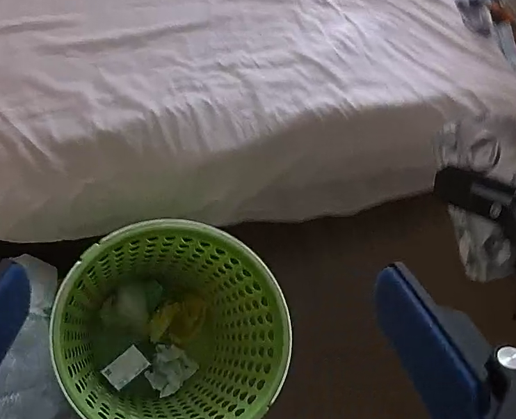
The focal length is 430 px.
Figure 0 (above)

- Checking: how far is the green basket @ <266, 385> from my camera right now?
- The depth is 47.1 cm.
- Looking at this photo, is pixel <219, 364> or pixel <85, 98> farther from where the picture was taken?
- Pixel <219, 364> is farther.
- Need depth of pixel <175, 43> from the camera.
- Pixel <175, 43> sits about 59.2 cm away.
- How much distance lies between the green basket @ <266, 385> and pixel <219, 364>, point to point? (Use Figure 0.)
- Estimated: 17.5 cm.
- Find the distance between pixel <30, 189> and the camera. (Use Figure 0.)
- Its depth is about 47.9 cm.
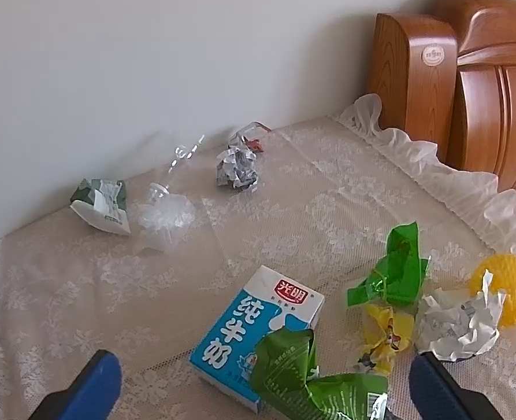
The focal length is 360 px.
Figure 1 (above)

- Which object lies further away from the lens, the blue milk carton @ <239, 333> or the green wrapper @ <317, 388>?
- I think the blue milk carton.
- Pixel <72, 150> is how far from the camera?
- 42.9 cm, roughly.
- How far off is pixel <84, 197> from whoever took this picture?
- I'd estimate 40.8 cm.
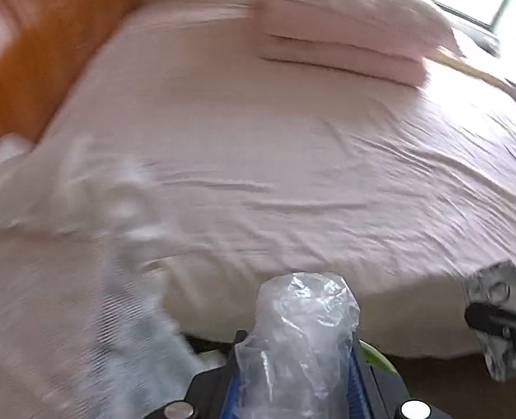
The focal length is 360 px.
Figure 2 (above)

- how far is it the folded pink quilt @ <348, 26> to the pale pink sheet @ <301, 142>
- Close to 49.3 cm.
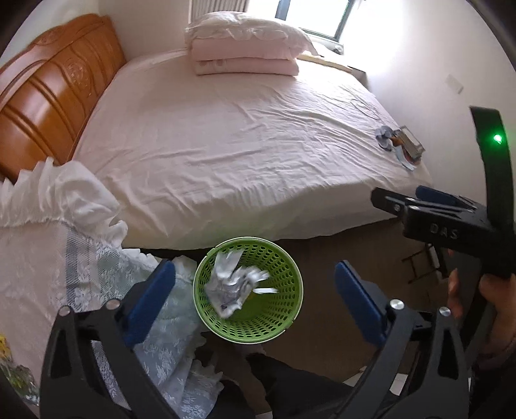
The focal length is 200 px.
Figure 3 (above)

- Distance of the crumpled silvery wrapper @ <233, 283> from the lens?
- Roughly 48.2 cm.
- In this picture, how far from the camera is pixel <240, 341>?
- It's 38.0 cm away.
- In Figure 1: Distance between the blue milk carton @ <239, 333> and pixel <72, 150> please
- Approximately 34.2 cm.
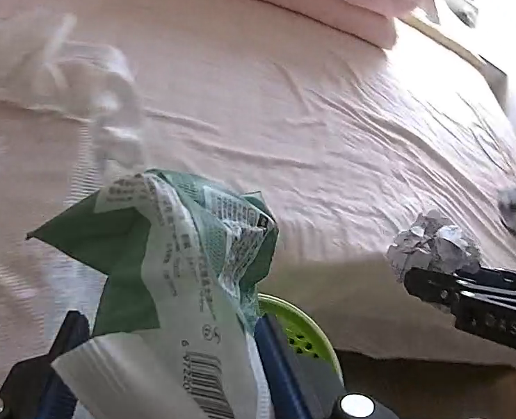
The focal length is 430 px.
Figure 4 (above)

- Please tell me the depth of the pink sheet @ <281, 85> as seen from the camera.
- That's 97.4 cm.
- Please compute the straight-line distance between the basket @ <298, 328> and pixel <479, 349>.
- About 77.2 cm apart.
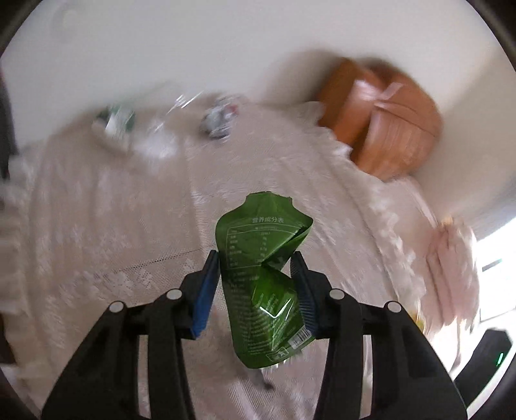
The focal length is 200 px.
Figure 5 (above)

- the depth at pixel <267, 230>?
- I'd say 11.2 cm.
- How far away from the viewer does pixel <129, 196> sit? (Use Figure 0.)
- Maybe 53.8 cm.
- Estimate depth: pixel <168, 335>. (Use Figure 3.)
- The camera is 36.2 cm from pixel <168, 335>.
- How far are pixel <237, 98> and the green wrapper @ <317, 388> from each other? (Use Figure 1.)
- They're about 41.3 cm apart.
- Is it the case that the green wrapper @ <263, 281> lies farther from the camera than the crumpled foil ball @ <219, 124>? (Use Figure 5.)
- Nope.
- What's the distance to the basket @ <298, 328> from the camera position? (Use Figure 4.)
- Approximately 62.1 cm.
